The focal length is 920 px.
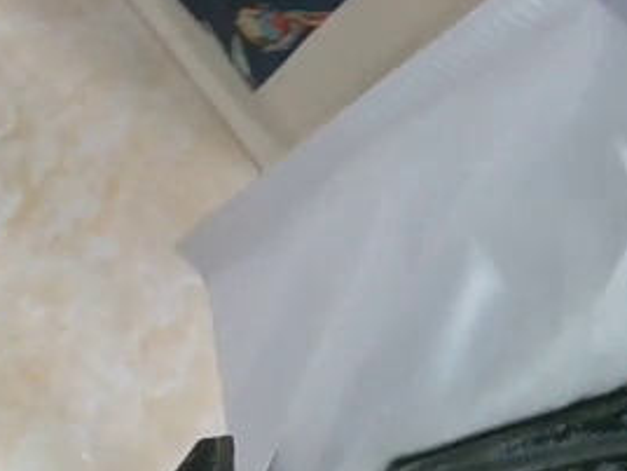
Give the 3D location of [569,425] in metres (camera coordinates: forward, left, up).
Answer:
(0.148, -0.041, -0.031)

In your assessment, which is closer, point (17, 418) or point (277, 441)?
point (277, 441)

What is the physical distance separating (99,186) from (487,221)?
14.70 inches

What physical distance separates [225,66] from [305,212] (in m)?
0.409

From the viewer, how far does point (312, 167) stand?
15.1 centimetres

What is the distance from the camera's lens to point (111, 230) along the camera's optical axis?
486 millimetres

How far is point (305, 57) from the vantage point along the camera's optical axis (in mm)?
509

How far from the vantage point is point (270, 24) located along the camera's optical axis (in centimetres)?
50.4

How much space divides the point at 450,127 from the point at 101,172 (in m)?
0.373

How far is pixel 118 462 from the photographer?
0.441 metres

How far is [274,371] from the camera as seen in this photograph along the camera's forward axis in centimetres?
14.2

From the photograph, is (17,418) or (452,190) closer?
(452,190)

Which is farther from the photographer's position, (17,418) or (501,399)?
(17,418)

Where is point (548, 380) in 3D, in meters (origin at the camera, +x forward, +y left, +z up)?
(0.150, -0.038, -0.024)

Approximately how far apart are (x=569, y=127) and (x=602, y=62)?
0.011 metres

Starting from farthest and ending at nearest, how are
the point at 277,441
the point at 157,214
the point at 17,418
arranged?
1. the point at 157,214
2. the point at 17,418
3. the point at 277,441

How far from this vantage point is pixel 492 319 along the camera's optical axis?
148 millimetres

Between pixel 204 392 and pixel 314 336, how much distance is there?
354 mm

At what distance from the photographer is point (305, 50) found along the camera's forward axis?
1.657 feet

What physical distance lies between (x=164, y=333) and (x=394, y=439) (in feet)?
1.133

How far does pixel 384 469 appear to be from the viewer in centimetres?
15.6

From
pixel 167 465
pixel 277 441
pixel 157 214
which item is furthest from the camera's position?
pixel 157 214

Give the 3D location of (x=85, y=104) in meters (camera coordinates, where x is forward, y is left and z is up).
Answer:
(0.505, 0.125, 0.071)
